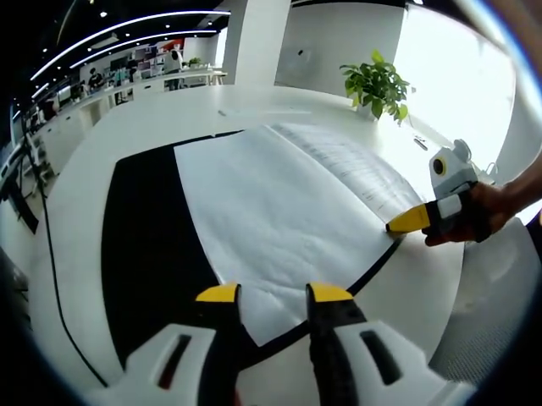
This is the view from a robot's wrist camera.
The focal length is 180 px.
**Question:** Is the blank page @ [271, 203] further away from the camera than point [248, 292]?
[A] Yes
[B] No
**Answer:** [A] Yes

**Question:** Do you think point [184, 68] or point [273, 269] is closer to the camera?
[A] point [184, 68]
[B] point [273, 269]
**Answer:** [B] point [273, 269]

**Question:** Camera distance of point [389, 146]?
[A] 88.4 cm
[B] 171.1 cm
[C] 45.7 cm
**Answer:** [C] 45.7 cm

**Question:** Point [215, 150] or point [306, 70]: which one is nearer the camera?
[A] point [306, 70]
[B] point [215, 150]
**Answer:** [B] point [215, 150]

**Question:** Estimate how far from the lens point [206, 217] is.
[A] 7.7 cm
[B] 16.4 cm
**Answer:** [B] 16.4 cm

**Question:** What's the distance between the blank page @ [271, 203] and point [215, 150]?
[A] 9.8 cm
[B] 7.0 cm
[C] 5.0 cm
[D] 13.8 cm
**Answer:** [D] 13.8 cm

